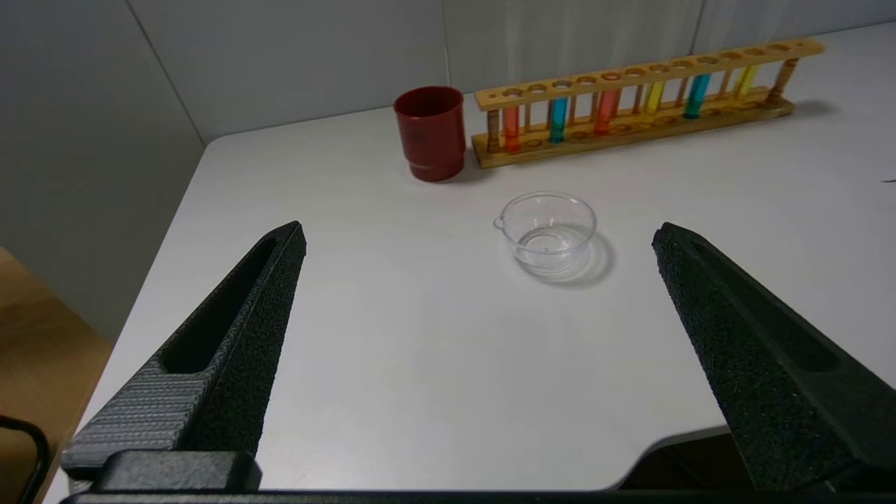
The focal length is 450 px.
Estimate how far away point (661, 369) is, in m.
0.341
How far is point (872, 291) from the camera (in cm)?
36.9
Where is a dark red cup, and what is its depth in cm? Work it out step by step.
Location: (430, 131)
Edges: (427, 86), (432, 182)
Apparent size = sqrt((432 - 427)^2 + (182 - 86)^2) = 96 px
Real size: about 11.6 cm
Distance from the camera = focal length * real size / apparent size = 450 * 11.6 / 96 = 54.4 cm
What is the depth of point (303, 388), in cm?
36.9
